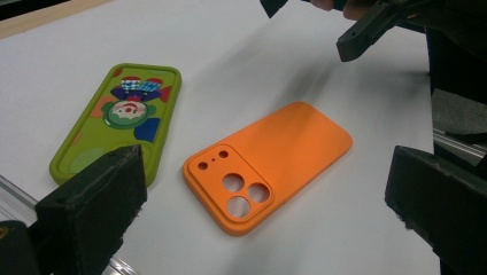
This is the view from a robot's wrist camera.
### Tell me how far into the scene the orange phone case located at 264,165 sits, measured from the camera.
Around 8.1 inches.

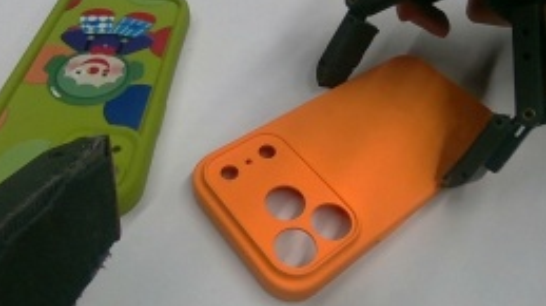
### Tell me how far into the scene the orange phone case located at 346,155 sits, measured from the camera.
Around 8.4 inches.

